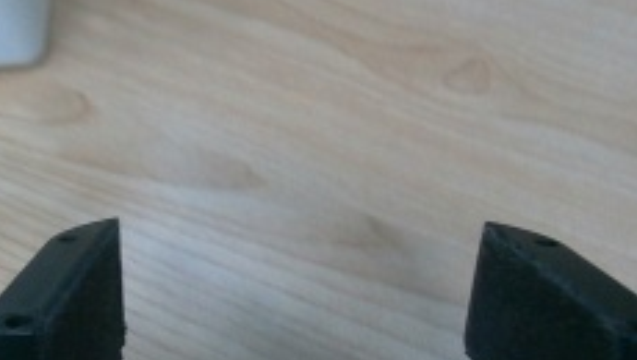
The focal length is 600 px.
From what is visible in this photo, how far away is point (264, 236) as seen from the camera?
145 millimetres

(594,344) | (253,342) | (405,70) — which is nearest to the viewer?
(594,344)

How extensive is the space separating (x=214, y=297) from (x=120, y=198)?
0.036m

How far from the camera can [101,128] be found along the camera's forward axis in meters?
0.156

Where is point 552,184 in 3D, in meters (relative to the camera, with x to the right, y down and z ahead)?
(0.059, 0.002, 0.163)

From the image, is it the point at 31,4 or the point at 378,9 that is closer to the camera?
the point at 31,4

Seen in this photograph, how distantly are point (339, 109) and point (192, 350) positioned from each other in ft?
0.254

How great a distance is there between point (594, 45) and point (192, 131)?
121 millimetres

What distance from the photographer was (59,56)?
0.168 meters

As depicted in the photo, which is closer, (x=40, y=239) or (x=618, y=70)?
(x=40, y=239)

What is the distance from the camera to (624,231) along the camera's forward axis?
0.518 feet

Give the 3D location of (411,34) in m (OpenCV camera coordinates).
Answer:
(0.026, -0.042, 0.188)

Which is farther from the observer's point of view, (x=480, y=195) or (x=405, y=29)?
(x=405, y=29)

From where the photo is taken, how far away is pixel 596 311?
0.075m

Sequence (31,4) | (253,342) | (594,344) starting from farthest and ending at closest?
(31,4) → (253,342) → (594,344)

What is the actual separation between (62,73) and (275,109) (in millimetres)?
61

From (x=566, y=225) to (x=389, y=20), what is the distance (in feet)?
0.258

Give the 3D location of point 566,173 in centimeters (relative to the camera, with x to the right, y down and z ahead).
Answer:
(6.3, -0.1, 16.6)

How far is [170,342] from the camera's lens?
127mm

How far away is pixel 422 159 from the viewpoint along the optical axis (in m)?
0.163

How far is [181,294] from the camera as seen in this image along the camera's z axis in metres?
0.134

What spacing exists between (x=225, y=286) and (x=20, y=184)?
5.9 cm

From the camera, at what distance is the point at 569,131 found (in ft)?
0.570
